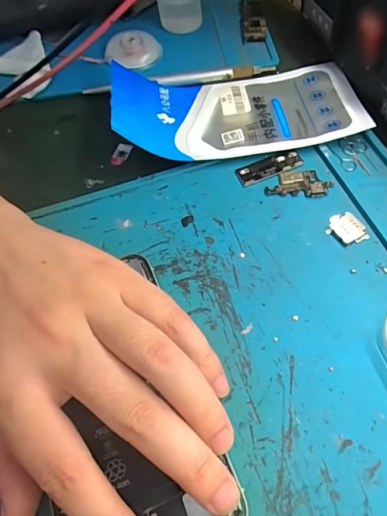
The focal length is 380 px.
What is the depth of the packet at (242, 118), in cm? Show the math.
Edges: (111, 118), (373, 120)
True size ≈ 17.9 cm
Size in pixels = √((373 − 111)² + (120 − 118)²) = 262 px
Distance from the camera = focal length × true size / size in pixels = 380 × 17.9 / 262 = 26.0 cm
